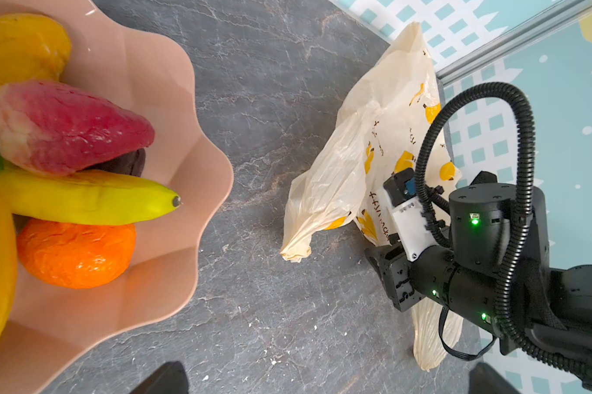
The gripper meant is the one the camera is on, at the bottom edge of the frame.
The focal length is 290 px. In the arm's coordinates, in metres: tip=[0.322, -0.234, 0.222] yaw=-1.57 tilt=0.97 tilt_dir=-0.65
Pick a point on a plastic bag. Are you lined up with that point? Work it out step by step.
Plastic bag: pixel (389, 109)
Spot straight below the gripper: (153, 330)
Gap right in the image ≈ 0.227 m
Gap up in the image ≈ 0.249 m
Image right, in the arm's axes = (cos(yaw), sin(yaw)) = (cos(-1.57), sin(-1.57)) = (0.001, -1.000)
Image up, in the arm's axes = (-sin(yaw), cos(yaw)) = (1.000, 0.001)
Move = gap right × image right + gap up × image up = 0.227 × (0.001, -1.000) + 0.249 × (1.000, 0.001) = (0.249, -0.227) m
New position = tip + move = (0.322, -0.234) + (0.249, -0.227) = (0.571, -0.461) m
Length of the move = √(0.249² + (-0.227)²) = 0.337 m
Lined up (within 0.02 m)? 0.337 ≥ 0.02, so no
